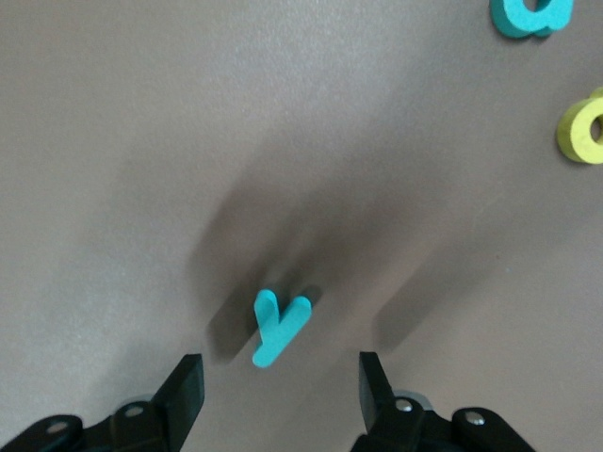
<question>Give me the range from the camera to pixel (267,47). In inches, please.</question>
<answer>5.1</answer>
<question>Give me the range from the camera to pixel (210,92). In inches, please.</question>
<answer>5.2</answer>
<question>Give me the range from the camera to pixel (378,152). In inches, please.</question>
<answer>5.5</answer>
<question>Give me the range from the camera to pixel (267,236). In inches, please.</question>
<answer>5.8</answer>
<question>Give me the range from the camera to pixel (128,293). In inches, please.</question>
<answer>6.0</answer>
